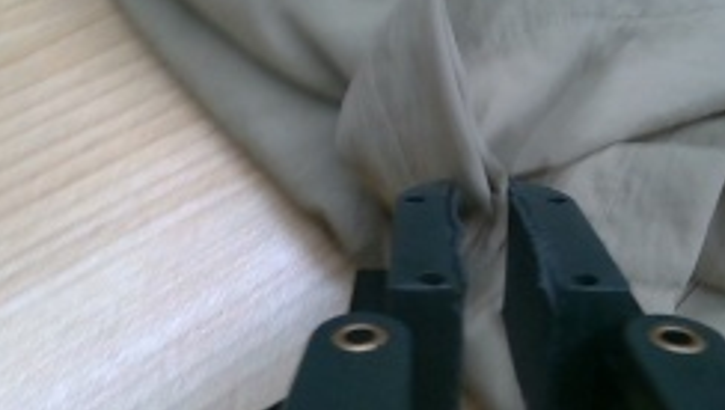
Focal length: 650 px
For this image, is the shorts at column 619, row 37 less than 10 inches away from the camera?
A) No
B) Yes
B) Yes

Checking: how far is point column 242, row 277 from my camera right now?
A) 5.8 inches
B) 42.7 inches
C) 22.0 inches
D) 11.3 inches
A) 5.8 inches

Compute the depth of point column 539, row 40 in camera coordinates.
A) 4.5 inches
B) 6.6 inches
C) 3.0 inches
B) 6.6 inches

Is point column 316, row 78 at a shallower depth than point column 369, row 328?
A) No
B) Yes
A) No

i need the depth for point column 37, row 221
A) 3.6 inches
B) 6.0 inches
B) 6.0 inches

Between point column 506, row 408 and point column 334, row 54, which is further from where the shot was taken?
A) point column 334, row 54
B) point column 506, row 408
A) point column 334, row 54

